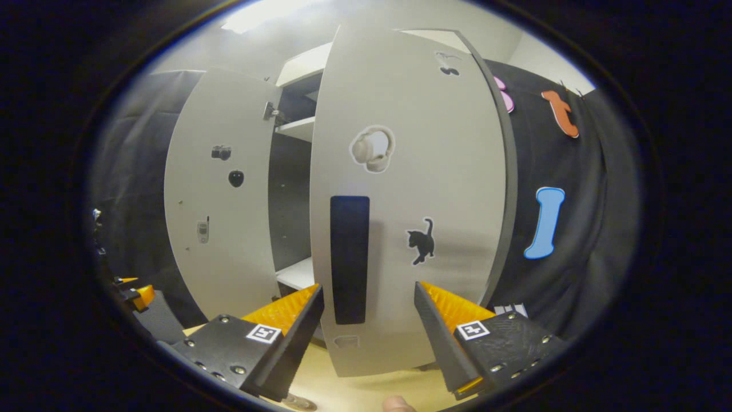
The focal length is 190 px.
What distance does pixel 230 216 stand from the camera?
0.305 meters

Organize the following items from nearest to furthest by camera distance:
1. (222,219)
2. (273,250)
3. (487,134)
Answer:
(487,134) → (222,219) → (273,250)

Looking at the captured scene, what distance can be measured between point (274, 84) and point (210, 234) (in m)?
0.441

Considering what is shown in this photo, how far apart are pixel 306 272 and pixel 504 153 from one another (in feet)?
1.789

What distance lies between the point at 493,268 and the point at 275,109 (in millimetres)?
592

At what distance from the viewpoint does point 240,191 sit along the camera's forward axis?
327mm

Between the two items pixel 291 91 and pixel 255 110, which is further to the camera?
pixel 291 91

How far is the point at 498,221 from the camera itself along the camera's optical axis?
19.4 centimetres

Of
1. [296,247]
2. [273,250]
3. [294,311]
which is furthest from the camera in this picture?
[296,247]

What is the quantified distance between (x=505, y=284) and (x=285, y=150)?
94.4cm

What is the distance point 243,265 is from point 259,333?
1.191ft

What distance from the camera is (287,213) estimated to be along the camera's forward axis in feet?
1.583

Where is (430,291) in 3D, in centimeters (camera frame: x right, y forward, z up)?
(4.9, 12.7, -7.2)

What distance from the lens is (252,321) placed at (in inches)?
2.95

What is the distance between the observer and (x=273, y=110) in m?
0.363

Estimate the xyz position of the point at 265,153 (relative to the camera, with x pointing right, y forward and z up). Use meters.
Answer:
(-0.247, 0.379, 0.156)

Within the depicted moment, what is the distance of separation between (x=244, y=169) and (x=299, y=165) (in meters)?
0.198

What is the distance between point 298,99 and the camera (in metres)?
0.434

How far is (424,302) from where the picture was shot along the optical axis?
0.382 ft

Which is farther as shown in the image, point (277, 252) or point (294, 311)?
point (277, 252)

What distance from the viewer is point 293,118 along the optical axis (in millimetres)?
436

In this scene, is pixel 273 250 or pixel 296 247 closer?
pixel 273 250

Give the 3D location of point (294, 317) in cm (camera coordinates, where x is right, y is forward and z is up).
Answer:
(-4.5, 8.9, -7.5)
